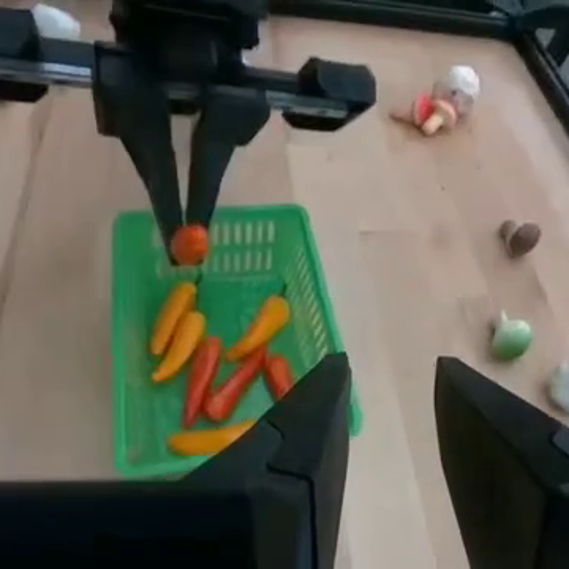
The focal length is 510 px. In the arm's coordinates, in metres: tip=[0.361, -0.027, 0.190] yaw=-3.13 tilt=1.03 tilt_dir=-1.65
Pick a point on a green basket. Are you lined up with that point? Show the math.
Green basket: pixel (263, 260)
Spot straight below the gripper: (312, 556)
Offset right in the picture: about -0.044 m
Offset up in the picture: about 0.174 m
Picture right, in the arm's axes = (cos(yaw), sin(yaw)) = (cos(-3.13), sin(-3.13)) = (-1.000, -0.012)
Picture up, in the arm's axes = (-sin(yaw), cos(yaw)) = (0.012, -1.000)
Move = offset right * picture right + offset up * picture up = -0.044 * (-1.000, -0.012) + 0.174 * (0.012, -1.000) = (0.046, -0.173) m
New position = tip + move = (0.361, -0.027) + (0.046, -0.173) = (0.407, -0.200) m
Distance to move = sqrt(0.046^2 + (-0.173)^2) = 0.179 m
Lined up (within 0.02 m)? 0.179 >= 0.02, so no
